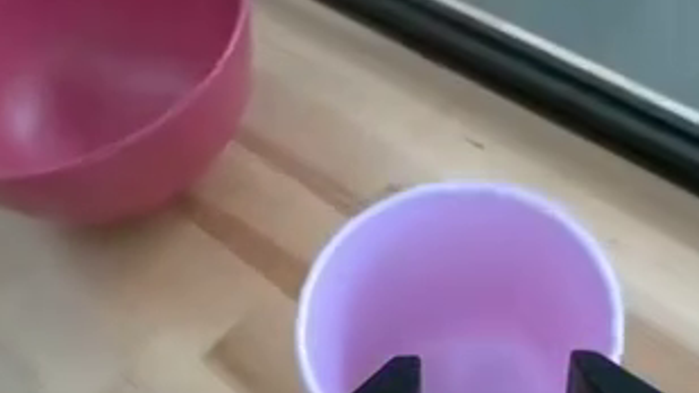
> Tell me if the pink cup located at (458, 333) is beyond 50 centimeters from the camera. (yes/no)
no
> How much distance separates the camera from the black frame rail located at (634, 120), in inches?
12.4 inches
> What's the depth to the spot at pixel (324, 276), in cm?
20.3 centimeters
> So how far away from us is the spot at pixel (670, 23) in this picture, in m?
1.607 meters
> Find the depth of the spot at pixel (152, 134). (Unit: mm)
272 millimeters
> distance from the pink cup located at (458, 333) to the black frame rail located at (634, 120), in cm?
13.2 centimeters
